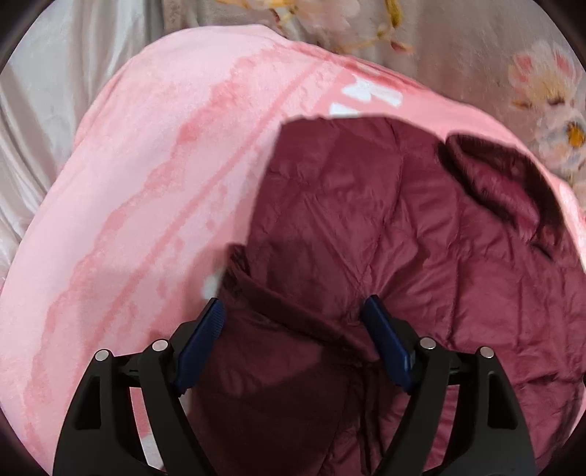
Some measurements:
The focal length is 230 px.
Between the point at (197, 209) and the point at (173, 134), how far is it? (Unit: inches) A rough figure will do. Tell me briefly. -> roughly 4 inches
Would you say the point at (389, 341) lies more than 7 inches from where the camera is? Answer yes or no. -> no
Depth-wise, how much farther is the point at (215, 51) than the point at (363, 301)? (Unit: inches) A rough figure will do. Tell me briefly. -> 4 inches, approximately.
